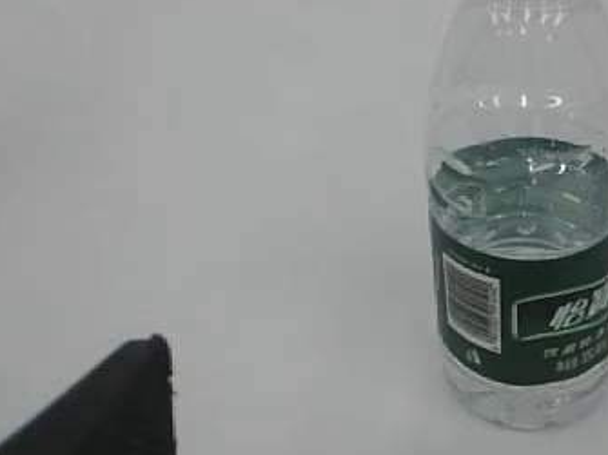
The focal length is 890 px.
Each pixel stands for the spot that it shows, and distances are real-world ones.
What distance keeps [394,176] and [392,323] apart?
0.307ft

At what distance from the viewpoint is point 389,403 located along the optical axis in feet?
1.008

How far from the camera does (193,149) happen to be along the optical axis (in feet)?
1.455

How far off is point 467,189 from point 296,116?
22.7 cm

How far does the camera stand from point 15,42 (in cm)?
55.7

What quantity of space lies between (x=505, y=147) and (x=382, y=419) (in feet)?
0.377

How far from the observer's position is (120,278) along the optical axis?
0.376 metres

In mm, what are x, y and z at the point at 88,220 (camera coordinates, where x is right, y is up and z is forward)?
(-95, 4, 409)

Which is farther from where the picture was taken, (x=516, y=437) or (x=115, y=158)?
(x=115, y=158)

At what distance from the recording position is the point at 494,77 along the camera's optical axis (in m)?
0.224

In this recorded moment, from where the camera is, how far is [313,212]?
0.394 metres

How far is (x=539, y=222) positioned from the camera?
236mm

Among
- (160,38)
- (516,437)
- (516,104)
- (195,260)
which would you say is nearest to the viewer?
(516,104)

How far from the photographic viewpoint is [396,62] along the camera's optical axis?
0.491 meters

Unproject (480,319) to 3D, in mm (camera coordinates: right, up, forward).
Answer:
(51, -27, 258)

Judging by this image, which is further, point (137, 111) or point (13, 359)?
point (137, 111)

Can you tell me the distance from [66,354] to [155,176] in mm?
110

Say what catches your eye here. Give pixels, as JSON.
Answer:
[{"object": "Nongfu Spring water bottle", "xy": [530, 156]}]
